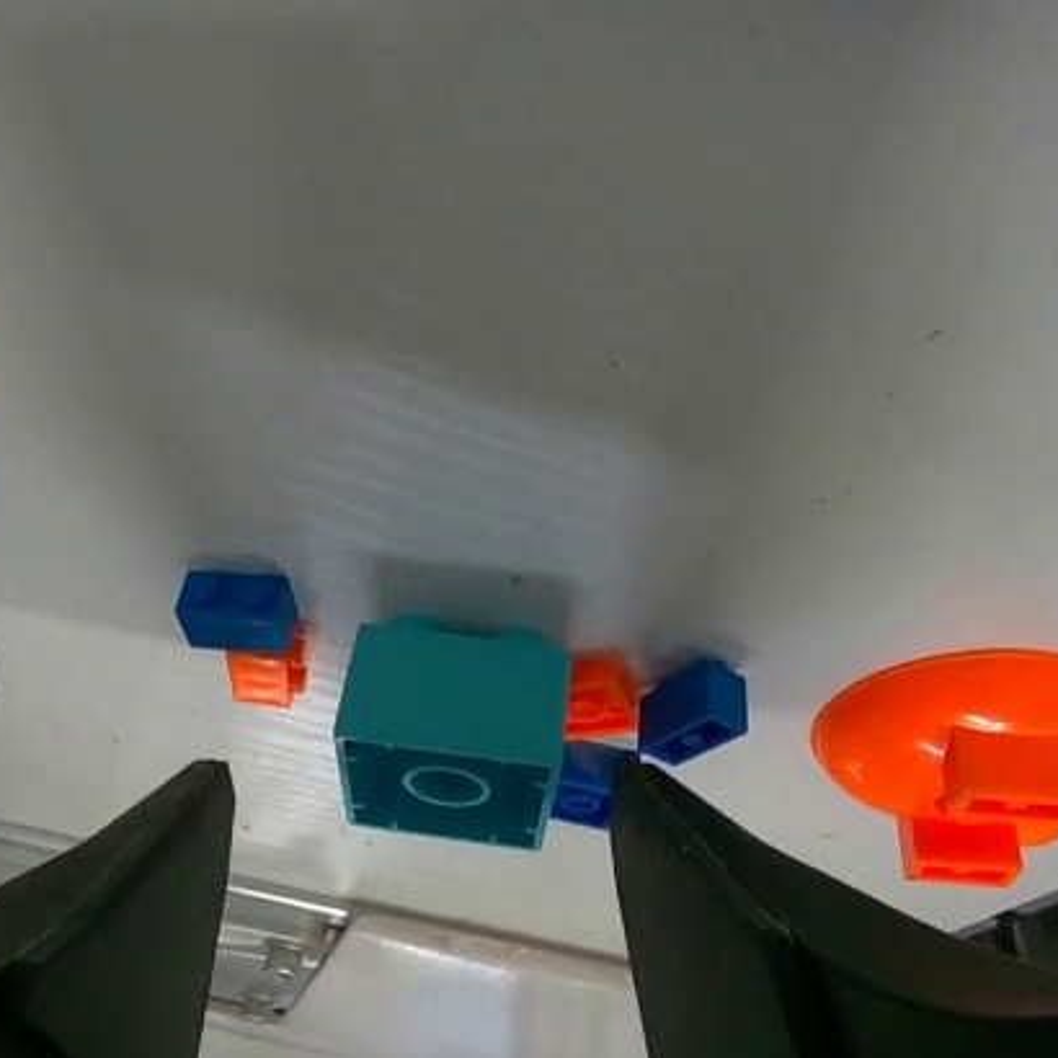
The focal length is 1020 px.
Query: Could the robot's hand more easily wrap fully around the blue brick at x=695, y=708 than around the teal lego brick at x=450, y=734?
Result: Yes
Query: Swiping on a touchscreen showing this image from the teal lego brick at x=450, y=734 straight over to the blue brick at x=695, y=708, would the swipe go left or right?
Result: Right
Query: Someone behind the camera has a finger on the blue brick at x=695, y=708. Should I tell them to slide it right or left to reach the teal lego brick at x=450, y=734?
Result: Left
